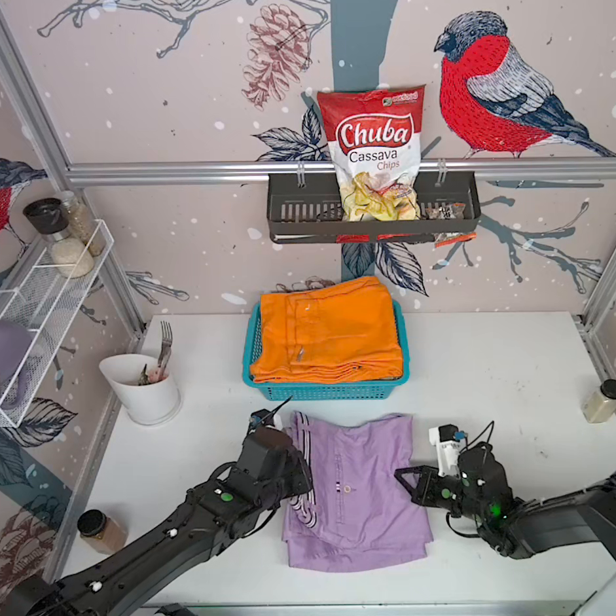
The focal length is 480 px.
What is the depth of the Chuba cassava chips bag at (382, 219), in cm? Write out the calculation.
True size ≈ 13.9 cm
Opposite edges: (345, 220), (419, 218)
Size in the image = sqrt((419 - 345)^2 + (220 - 218)^2) = 74 px
Depth = focal length * true size / size in the image = 480 * 13.9 / 74 = 90.2 cm
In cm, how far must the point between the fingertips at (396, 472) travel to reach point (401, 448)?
4.8
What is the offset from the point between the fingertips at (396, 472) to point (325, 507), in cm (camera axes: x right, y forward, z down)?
-13.4, -4.9, 5.0
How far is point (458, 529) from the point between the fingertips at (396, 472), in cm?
15.9
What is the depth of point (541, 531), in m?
0.63
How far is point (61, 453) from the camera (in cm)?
97.1
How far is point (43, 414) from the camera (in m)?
0.91
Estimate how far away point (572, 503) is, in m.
0.57
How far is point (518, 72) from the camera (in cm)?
85.1
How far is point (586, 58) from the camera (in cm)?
83.0
